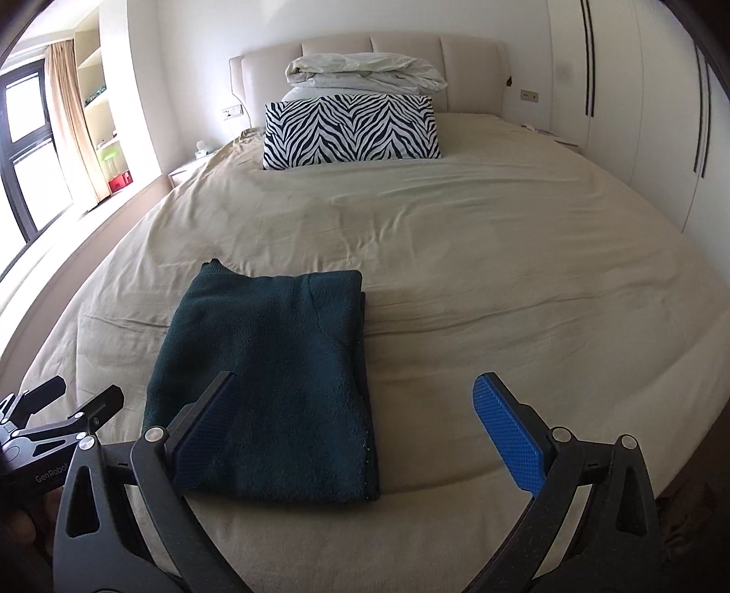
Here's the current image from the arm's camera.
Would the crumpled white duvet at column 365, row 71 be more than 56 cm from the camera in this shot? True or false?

True

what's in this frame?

A wrist or hand-held gripper view of a bedroom, with a folded dark teal cloth lying on a big beige-covered bed, pillows and bedding at the headboard, a window on the left and white wardrobes on the right.

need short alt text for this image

Gripper over bed with folded dark cloth

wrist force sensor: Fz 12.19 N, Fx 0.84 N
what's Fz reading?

12.19 N

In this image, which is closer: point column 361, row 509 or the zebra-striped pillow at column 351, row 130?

Point column 361, row 509

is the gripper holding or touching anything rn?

No, the jaws are open and nothing is gripped between them.

